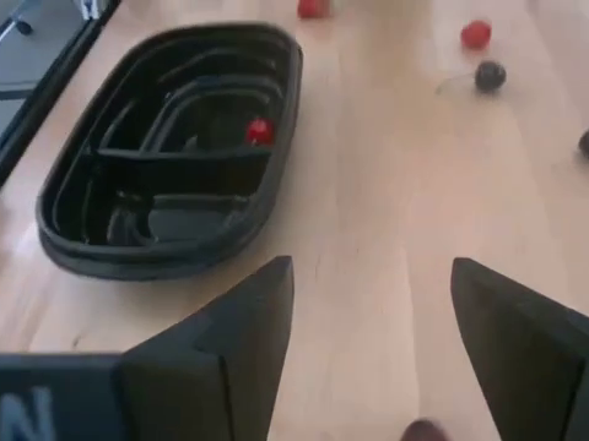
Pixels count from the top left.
How far off is the red berry @ (475, 34) from the fingertips in each gripper direction? In centimetres, please. 11.9 cm right, then 8.9 cm up, then 30.9 cm forward
The black two-compartment tray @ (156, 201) closer than 20 cm to the fingertips? (Y/N) N
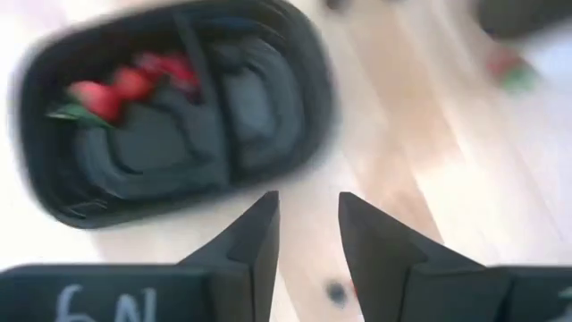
How far off is the strawberry @ (131, 81) from the fingertips in each gripper direction? In centimetres, please. 14.2 cm left, then 3.3 cm up, then 15.5 cm forward
